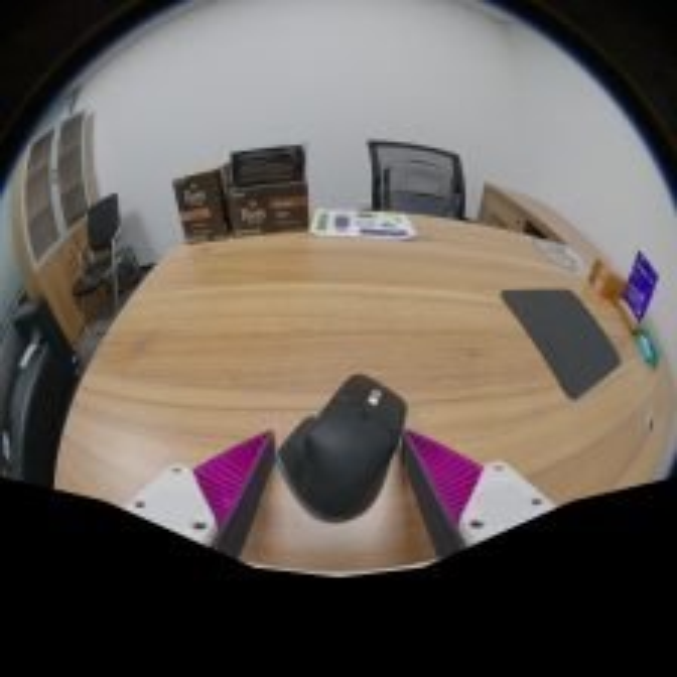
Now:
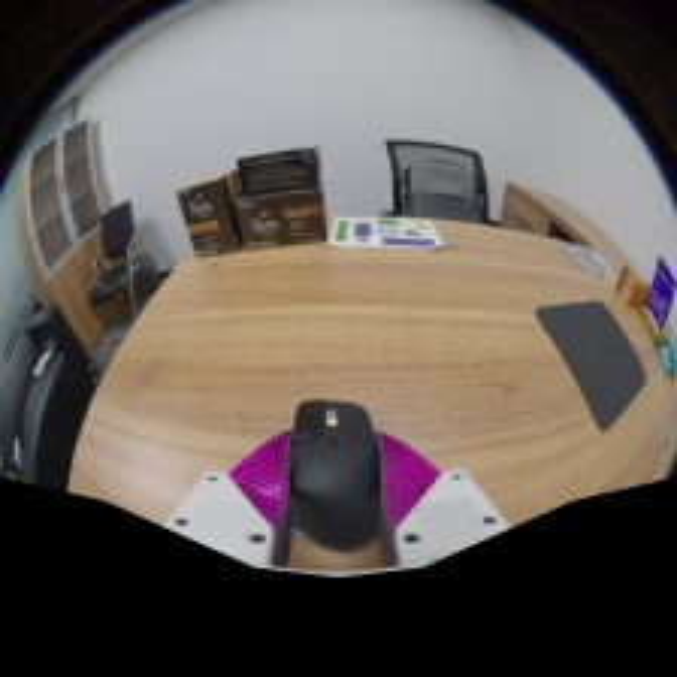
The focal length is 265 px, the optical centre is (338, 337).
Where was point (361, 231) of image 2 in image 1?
[340, 222]
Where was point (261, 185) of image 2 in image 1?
[251, 178]
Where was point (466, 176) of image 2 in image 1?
[444, 176]
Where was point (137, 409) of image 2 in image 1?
[131, 375]
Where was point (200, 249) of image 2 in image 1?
[191, 235]
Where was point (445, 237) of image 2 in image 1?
[418, 229]
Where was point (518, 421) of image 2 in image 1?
[483, 381]
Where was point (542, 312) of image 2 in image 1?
[507, 294]
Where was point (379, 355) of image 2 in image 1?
[354, 323]
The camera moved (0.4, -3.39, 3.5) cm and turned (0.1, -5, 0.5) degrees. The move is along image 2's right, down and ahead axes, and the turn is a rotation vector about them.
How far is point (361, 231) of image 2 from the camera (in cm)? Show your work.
In image 1: (340, 222)
Lens distortion: too large to triangulate
Estimated depth ≈ 47.2 cm
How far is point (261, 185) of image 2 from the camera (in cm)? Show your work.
In image 1: (251, 178)
Lens distortion: too large to triangulate
Estimated depth ≈ 37.1 cm
